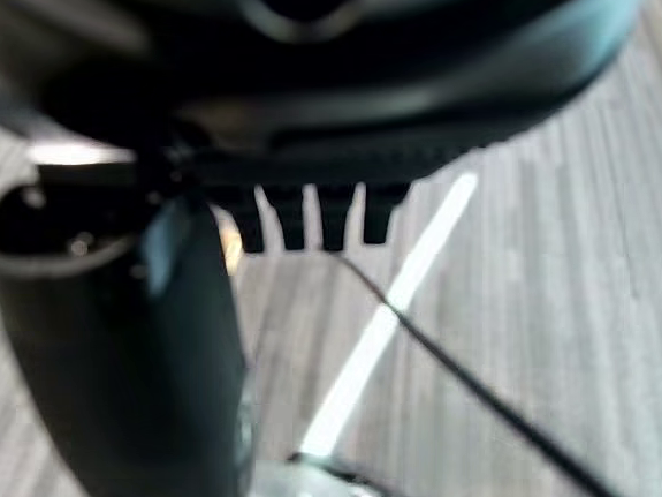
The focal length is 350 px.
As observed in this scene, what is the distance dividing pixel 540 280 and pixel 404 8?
2.619ft

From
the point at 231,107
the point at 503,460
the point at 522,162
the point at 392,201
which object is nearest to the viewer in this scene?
the point at 231,107

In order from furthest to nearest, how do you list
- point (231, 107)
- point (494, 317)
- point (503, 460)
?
point (494, 317) → point (503, 460) → point (231, 107)

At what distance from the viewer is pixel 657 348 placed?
0.64 metres

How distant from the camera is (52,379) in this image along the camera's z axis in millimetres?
67

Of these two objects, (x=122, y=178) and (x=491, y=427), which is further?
(x=491, y=427)

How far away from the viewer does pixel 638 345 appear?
2.131 feet

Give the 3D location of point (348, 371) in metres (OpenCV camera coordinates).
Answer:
(0.031, 0.223, 0.627)

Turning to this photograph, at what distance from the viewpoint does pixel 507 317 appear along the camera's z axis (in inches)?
26.75

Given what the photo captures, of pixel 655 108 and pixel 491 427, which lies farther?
pixel 655 108

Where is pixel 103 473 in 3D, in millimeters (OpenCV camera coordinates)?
(-54, 53, 81)

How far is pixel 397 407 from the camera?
23.40 inches

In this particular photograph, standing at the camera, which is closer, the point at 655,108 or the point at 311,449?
the point at 311,449

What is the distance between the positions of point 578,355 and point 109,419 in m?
0.78

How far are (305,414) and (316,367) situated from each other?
80 mm

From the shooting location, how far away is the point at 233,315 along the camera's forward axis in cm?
9.6

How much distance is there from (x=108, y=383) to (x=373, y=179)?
6.8 centimetres

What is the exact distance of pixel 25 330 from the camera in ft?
0.20

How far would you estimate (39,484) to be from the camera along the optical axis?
56.0 cm

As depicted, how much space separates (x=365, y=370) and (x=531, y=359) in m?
0.30

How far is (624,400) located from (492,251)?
336 millimetres

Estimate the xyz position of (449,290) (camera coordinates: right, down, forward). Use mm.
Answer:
(241, 84, 707)

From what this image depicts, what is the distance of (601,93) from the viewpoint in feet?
3.05
